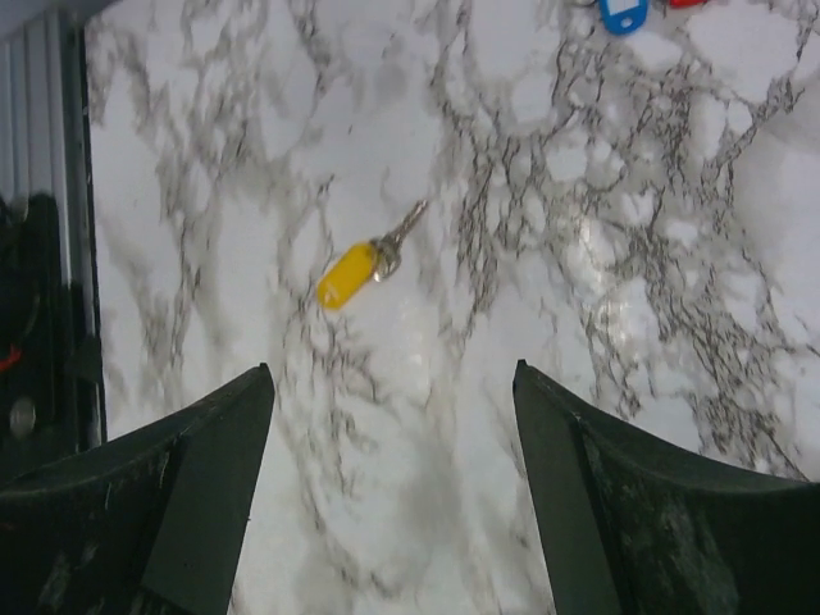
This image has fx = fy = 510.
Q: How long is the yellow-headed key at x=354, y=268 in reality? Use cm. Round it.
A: The actual length of the yellow-headed key at x=354, y=268 is close to 5 cm.
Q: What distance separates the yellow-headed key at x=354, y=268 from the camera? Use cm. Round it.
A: The camera's distance to the yellow-headed key at x=354, y=268 comes out to 30 cm.
